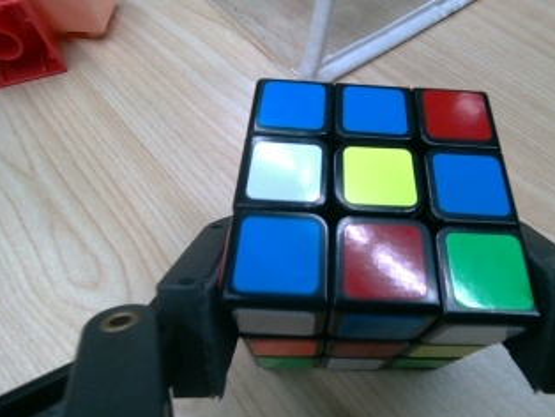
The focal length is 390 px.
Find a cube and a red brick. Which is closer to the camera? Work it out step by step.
Cube: at (379, 212), depth: about 6.8 cm
Red brick: at (7, 45), depth: about 15.4 cm
Compare the depths: 6.8 < 15.4
Closer to the camera: cube
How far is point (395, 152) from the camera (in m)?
0.07
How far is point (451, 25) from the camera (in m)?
0.20
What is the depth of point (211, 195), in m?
0.14
